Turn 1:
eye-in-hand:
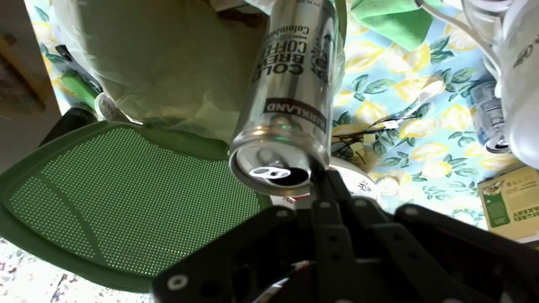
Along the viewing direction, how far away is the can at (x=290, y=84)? about 17.0 centimetres
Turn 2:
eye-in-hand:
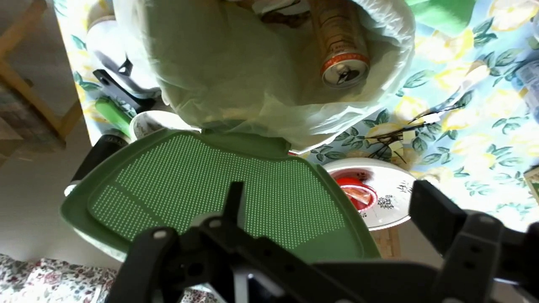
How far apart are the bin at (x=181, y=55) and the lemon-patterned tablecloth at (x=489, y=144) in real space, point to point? about 68.9 centimetres
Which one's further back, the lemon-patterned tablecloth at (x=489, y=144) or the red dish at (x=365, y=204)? the red dish
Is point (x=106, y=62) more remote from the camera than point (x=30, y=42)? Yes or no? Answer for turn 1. no
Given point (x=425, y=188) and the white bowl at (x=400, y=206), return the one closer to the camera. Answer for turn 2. point (x=425, y=188)
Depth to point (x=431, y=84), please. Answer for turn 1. about 56.6 centimetres
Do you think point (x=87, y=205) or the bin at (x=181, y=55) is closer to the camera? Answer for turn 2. point (x=87, y=205)
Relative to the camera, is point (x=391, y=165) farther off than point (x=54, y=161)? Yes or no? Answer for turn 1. yes
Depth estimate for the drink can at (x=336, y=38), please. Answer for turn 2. about 34.7 centimetres
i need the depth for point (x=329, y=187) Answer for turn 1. about 14.6 centimetres
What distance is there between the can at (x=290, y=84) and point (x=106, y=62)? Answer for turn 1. about 26.5 centimetres
